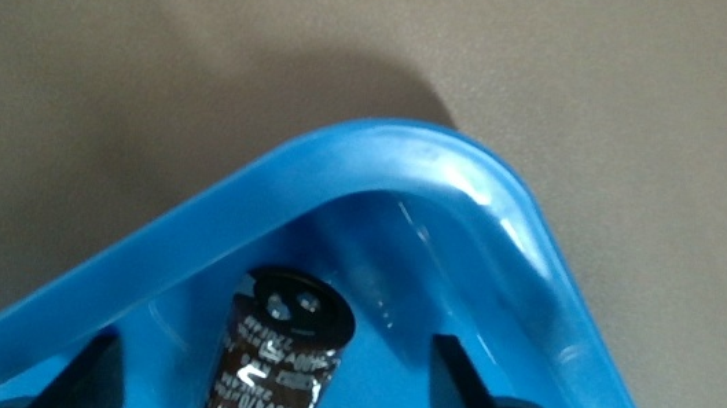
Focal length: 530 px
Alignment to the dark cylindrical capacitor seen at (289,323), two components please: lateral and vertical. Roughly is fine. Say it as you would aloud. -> right one centimetre; up three centimetres
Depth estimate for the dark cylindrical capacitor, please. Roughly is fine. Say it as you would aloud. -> twelve centimetres
